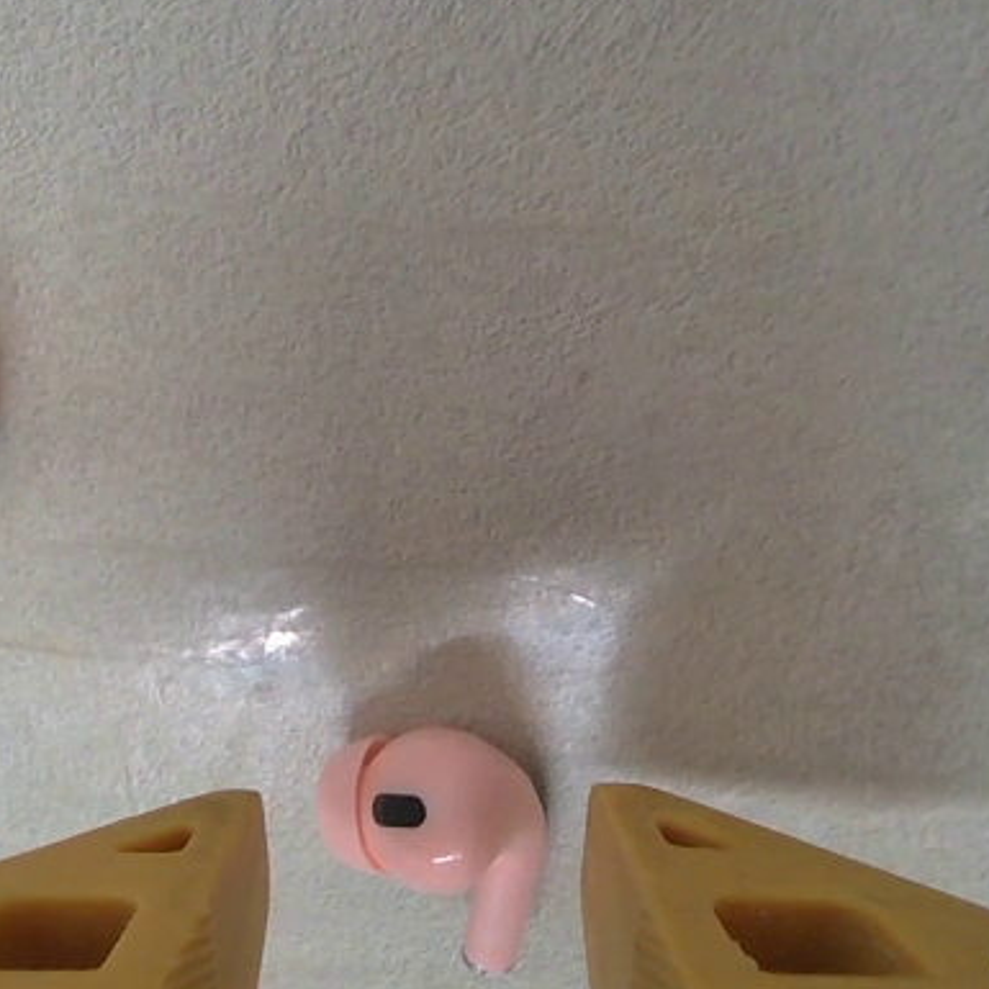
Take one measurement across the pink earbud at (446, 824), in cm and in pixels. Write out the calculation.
Actual size ≈ 2.5 cm
Edge pixels: (347, 747), (535, 894)
Apparent size = √((535 - 347)² + (894 - 747)²) = 239 px
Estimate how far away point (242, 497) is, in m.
0.10
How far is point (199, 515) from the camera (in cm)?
10.0
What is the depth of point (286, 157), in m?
0.08
